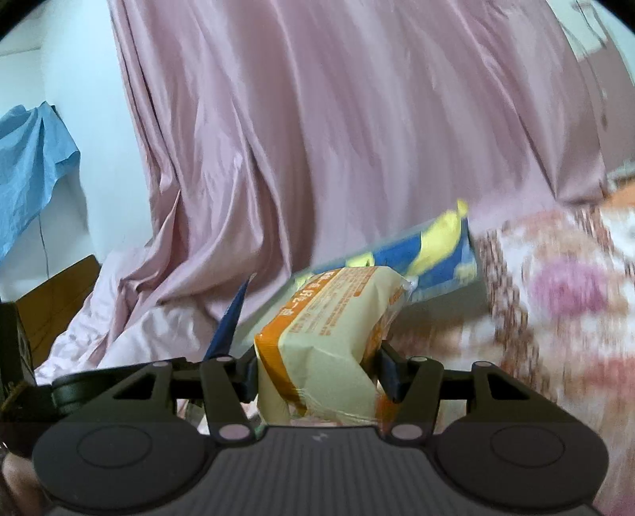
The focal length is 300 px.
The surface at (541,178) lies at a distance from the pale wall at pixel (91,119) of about 1618 millimeters.
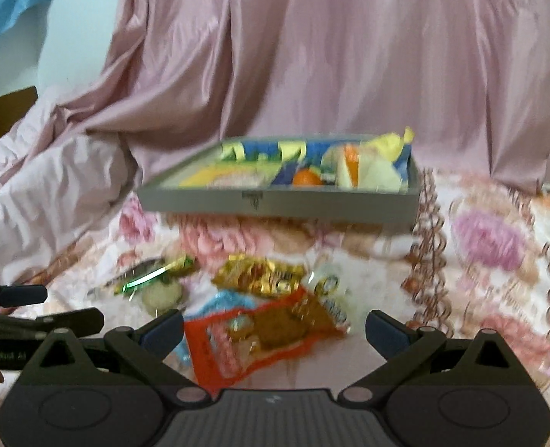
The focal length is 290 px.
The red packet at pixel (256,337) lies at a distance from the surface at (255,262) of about 106 millimeters.
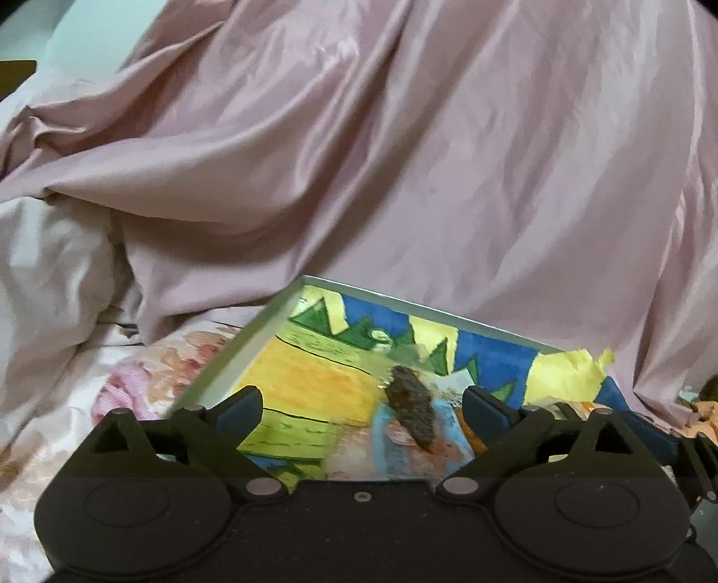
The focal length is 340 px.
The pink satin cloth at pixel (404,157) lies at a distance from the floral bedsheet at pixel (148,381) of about 387 millimeters.
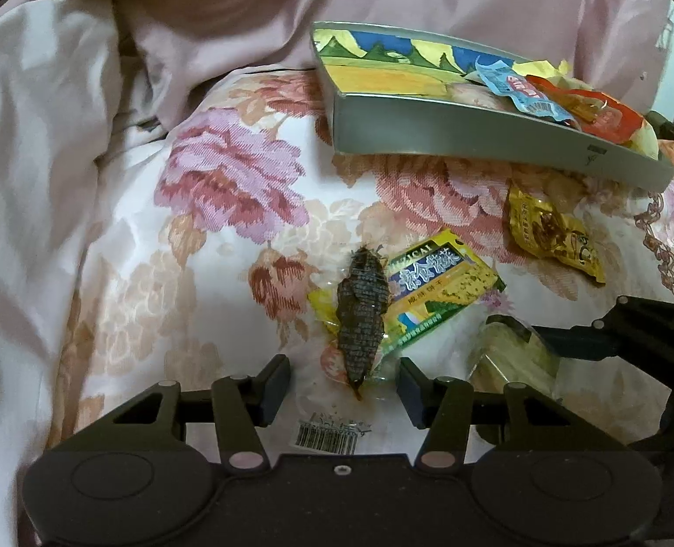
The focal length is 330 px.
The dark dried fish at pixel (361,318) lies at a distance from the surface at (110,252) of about 167 millimeters.
